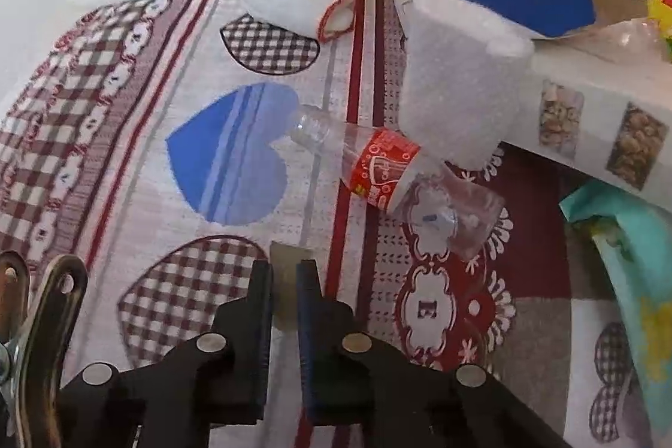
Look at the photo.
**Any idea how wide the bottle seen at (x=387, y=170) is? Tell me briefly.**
0.029 m

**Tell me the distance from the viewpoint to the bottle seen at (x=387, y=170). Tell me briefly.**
Its depth is about 0.136 m.

